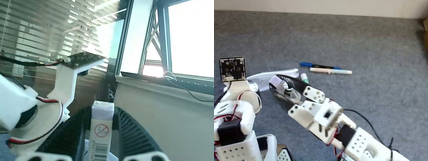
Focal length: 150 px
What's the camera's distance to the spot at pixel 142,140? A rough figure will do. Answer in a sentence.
It's about 3 inches away.
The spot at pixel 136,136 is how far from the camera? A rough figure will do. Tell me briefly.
Close to 4 inches.
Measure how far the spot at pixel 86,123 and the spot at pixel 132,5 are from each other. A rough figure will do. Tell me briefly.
Best guess: 33 inches.
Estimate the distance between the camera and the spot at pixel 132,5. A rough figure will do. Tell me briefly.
Depth: 32 inches.
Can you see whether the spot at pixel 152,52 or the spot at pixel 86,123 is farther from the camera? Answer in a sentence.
That would be the spot at pixel 152,52.
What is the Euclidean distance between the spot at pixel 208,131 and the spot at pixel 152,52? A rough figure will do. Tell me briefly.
About 26 inches.
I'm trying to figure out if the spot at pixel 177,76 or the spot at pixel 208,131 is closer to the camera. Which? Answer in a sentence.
The spot at pixel 208,131 is nearer the lens.
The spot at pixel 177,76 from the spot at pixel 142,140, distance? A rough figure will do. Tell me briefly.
Just about 35 inches.
